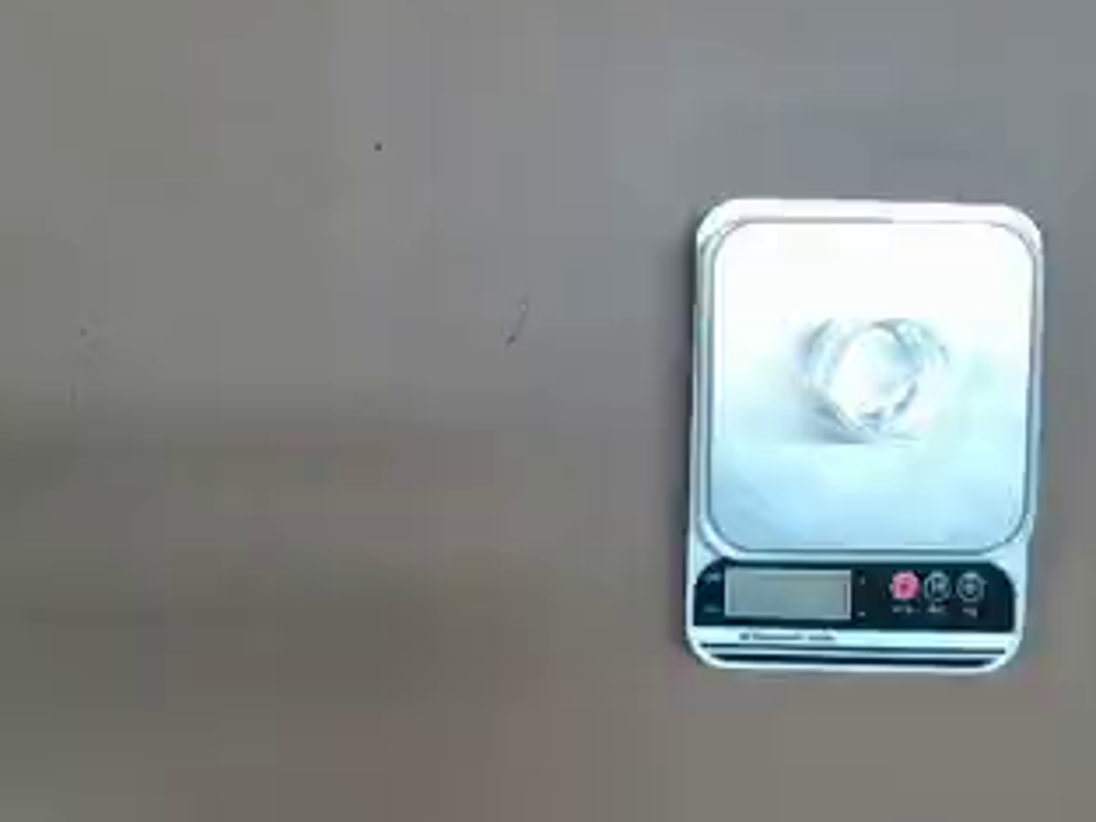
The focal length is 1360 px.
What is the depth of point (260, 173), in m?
0.592
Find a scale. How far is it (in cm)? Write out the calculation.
Pixel: (863, 411)
Edge pixels: (859, 671), (870, 203)
Span in pixels = sqrt((870 - 859)^2 + (671 - 203)^2) = 468 px
Physical span ≈ 20.2 cm
Distance = focal length * physical span / span in pixels = 1360 * 20.2 / 468 = 58.7 cm
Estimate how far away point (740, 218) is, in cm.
56.5
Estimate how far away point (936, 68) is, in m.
0.586
